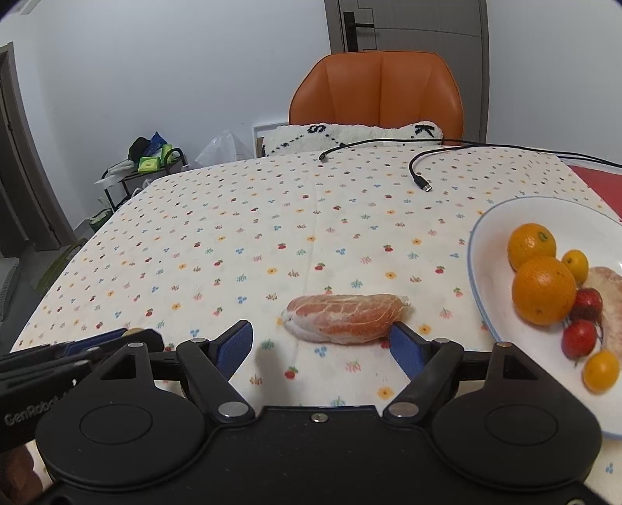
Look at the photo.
Suppose a toy car drives from the round white ceramic plate located at column 508, row 214 straight to the photo's left side. Does it have to cross the middle of the photo?
Yes.

Measuring sideways from the round white ceramic plate located at column 508, row 214, which edge of the frame, right or left, could a ruler reach in the shortest distance?
Right.

